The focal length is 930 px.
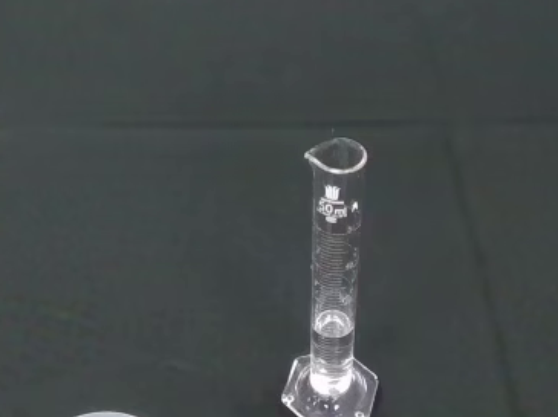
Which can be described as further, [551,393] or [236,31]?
[236,31]

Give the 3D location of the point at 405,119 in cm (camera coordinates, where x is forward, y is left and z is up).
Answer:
(80.9, -11.1, 7.8)

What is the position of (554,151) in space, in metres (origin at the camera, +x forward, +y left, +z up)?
(0.776, -0.230, 0.047)

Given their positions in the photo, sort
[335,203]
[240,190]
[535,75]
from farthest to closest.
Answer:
[535,75] > [240,190] > [335,203]

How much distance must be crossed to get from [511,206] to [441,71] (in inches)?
7.48

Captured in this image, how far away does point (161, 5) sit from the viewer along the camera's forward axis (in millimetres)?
950

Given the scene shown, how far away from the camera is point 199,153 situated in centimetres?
77.7

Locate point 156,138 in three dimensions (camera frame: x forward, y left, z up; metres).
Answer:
(0.792, 0.104, 0.060)

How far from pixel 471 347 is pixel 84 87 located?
0.425 metres

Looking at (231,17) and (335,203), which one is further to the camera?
(231,17)

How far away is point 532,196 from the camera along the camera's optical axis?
28.99 inches

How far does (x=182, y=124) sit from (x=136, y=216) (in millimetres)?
118

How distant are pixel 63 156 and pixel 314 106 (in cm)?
22.0

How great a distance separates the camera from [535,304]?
25.73 inches

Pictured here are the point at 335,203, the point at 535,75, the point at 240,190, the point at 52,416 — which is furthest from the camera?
the point at 535,75

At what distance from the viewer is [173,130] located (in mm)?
799

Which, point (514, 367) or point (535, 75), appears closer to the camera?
point (514, 367)

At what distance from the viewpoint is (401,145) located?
0.783 meters

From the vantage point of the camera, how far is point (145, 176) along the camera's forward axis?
2.480ft

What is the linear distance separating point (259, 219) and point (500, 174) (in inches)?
7.96

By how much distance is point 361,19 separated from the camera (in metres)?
0.931

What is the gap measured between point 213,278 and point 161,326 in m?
0.054

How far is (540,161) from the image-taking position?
768mm
